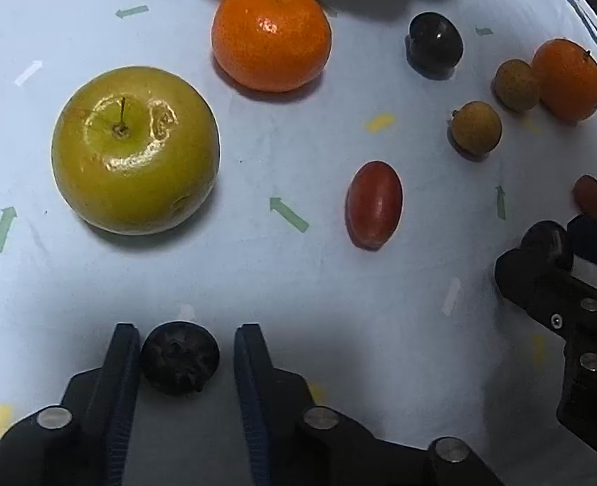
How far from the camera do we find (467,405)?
0.144 metres

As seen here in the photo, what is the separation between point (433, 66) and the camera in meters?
0.182

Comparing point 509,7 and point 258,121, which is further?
point 509,7

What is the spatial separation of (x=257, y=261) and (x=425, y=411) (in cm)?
7.8

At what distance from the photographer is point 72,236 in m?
0.124

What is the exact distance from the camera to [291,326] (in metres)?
0.135

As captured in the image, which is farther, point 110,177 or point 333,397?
point 333,397

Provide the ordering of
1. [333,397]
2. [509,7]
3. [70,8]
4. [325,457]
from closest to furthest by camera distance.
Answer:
[325,457] < [333,397] < [70,8] < [509,7]

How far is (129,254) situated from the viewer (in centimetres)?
12.8

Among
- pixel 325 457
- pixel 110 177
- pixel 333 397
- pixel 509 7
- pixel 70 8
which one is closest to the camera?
pixel 325 457

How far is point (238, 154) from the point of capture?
150mm

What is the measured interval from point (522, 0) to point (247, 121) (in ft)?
0.780

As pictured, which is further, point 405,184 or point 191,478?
point 405,184

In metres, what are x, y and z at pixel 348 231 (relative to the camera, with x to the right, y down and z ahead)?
(0.017, -0.004, 0.151)

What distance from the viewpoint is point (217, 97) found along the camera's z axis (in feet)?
0.509

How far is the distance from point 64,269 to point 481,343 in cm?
14.8

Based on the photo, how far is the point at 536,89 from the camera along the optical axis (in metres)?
0.183

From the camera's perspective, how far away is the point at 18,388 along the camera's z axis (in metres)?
0.106

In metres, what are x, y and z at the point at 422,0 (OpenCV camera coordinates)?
(0.077, -0.131, 0.212)

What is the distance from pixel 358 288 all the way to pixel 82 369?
91mm

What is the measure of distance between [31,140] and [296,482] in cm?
13.7

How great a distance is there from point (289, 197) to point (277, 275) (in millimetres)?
28

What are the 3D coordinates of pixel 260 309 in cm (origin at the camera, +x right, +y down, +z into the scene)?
(-1.2, 2.1, 13.4)
